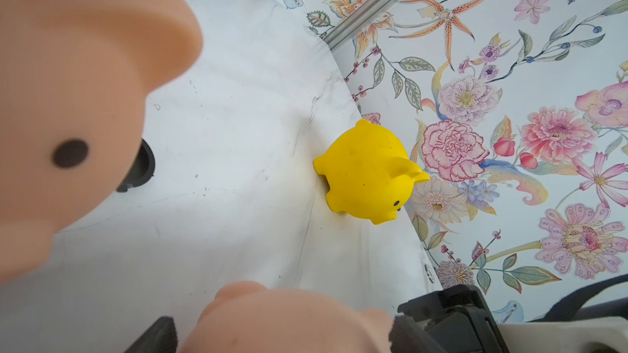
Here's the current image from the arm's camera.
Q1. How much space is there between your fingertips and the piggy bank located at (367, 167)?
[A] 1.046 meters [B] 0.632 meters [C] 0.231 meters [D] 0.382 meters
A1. C

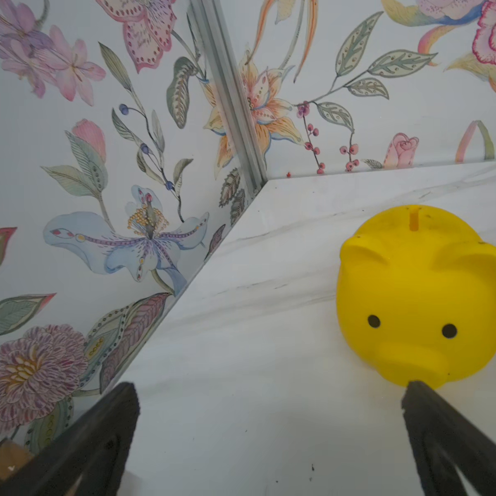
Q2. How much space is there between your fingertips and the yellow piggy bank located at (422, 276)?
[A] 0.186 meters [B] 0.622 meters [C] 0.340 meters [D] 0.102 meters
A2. D

